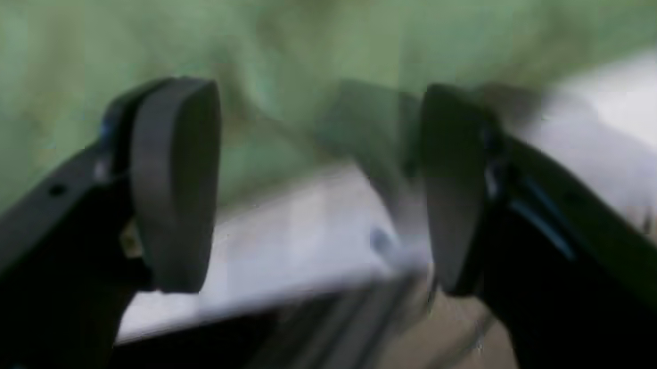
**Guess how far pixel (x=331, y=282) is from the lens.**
0.213 m

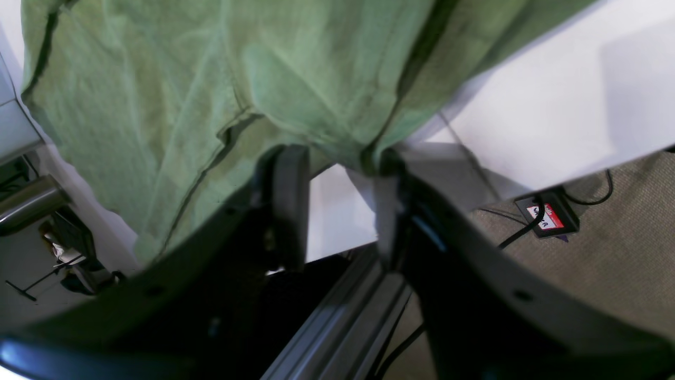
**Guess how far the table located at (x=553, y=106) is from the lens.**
0.086 m

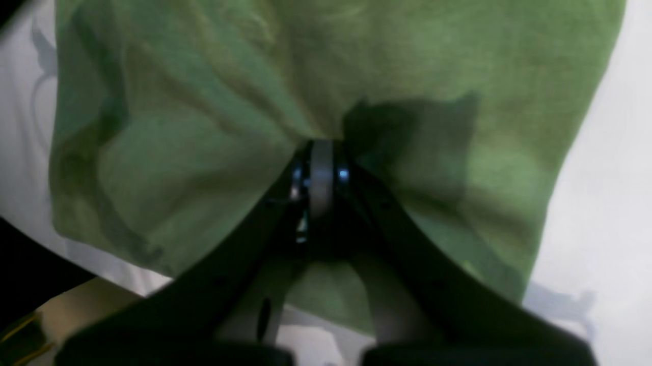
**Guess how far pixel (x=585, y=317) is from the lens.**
0.108 m

